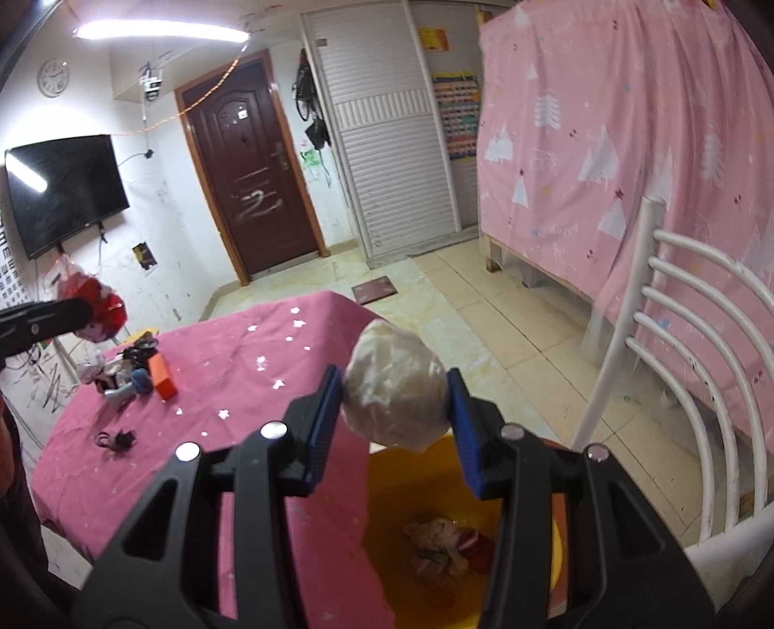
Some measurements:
What gripper opening do I need for the white paper wad (m)? A rough figure will do. 0.04 metres wide.
How far do you reckon the yellow bin at [416, 484] is from the pink-clothed table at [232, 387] (m)? A rough figure will do. The distance is about 0.25 metres.
Of the two, the white paper wad and the pink-clothed table, which is closest to the camera? The white paper wad sits closer.
